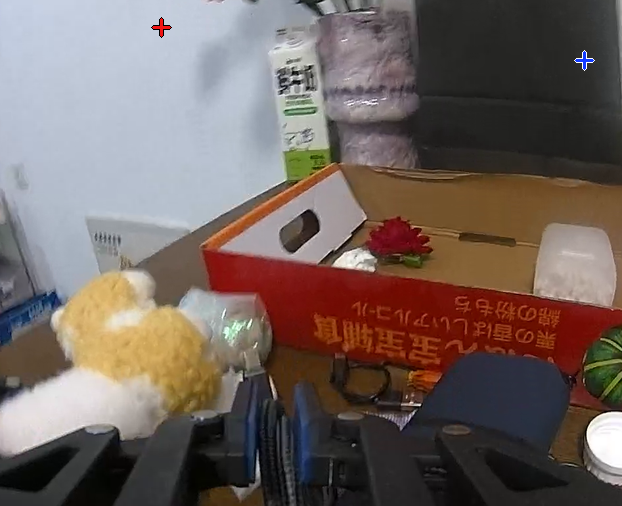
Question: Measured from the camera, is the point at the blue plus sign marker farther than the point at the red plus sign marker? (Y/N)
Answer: N

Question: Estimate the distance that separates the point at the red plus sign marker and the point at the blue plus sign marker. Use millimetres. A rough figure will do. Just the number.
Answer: 798

